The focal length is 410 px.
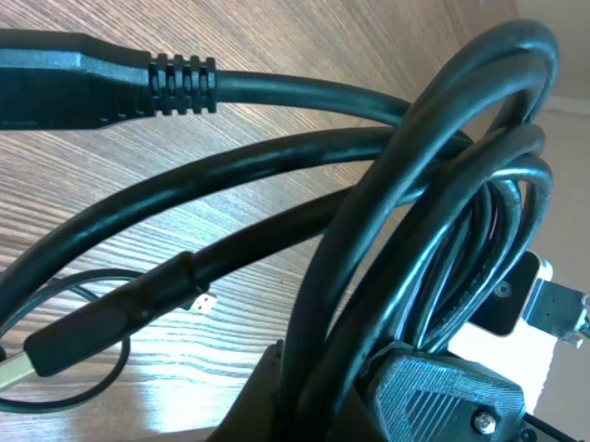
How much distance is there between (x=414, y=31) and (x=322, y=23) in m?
0.157

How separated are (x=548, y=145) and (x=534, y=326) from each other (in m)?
0.766

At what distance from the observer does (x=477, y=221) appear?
0.126 meters

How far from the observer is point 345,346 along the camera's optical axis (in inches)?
2.75

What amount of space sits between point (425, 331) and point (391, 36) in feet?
1.393

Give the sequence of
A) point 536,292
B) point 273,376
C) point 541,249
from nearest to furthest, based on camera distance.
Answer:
point 273,376
point 536,292
point 541,249

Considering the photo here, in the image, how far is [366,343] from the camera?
70 millimetres

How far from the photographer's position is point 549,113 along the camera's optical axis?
0.814 m

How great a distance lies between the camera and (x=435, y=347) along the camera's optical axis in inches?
5.17

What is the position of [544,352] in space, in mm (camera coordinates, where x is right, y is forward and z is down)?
(113, 179, 59)

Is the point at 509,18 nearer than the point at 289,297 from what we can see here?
No

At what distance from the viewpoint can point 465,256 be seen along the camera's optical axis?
13.2 cm

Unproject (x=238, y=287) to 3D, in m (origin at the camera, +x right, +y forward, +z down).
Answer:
(-0.059, 0.431, 0.070)

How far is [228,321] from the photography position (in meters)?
0.436

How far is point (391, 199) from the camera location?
0.228 ft

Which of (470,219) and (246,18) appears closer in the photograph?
(470,219)

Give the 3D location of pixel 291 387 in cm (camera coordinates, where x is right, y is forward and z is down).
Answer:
(-0.1, 7.0, 2.9)

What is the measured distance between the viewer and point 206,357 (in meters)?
0.433

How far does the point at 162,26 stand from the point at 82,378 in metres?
0.291

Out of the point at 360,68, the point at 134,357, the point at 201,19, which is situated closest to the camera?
the point at 201,19

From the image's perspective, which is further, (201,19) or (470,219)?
(201,19)

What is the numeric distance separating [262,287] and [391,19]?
33.5 cm

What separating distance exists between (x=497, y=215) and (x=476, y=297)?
2.8 centimetres
